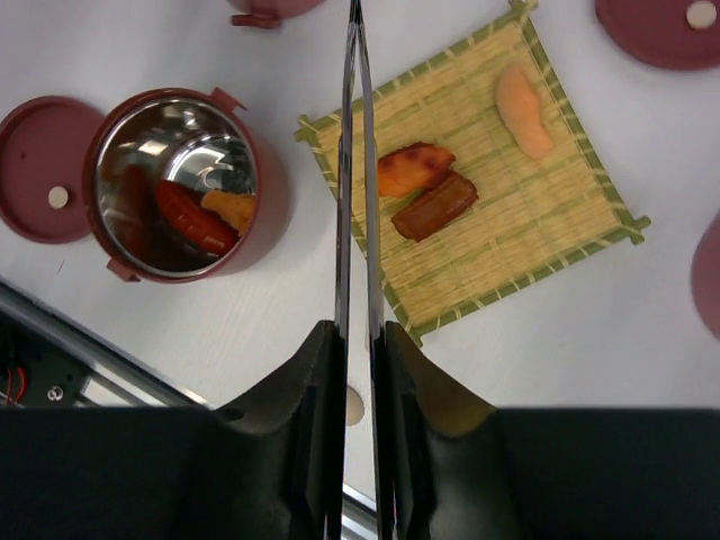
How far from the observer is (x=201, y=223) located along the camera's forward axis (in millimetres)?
391

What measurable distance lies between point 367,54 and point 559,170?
0.643ft

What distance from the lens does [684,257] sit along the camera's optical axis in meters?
0.37

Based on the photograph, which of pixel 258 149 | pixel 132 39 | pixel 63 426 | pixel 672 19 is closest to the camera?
pixel 63 426

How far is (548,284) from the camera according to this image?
38.2 centimetres

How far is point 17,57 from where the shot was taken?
43.7 centimetres

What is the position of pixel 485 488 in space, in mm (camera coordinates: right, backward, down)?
(13, -48, 23)

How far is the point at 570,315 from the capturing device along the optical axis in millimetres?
381

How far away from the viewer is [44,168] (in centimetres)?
43.6

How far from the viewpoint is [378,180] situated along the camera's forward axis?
374 millimetres

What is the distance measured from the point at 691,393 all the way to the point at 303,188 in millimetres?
383

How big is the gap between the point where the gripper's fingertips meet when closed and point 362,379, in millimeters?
271

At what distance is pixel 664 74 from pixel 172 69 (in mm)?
437

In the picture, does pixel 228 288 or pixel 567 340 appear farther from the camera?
pixel 228 288

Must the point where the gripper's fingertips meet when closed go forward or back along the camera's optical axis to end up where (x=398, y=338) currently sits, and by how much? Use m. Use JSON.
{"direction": "back", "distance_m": 0.021}

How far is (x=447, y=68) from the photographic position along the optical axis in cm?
37.5

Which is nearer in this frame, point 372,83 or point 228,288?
point 372,83

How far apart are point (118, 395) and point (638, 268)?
50.4cm

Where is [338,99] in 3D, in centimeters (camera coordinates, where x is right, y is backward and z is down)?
(-2.4, -39.8, -15.9)

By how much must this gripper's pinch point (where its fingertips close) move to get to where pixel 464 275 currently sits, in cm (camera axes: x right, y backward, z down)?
(8.8, -23.4, -1.9)

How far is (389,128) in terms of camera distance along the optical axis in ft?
1.27

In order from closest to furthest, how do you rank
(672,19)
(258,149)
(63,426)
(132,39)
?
(63,426), (258,149), (672,19), (132,39)

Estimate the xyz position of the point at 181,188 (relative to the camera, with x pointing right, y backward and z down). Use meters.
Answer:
(-0.167, -0.401, -0.079)

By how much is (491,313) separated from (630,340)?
120 millimetres

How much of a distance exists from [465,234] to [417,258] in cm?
4.6

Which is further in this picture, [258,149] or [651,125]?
[651,125]

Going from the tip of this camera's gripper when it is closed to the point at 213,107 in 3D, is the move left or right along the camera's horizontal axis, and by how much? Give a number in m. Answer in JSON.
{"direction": "left", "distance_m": 0.109}
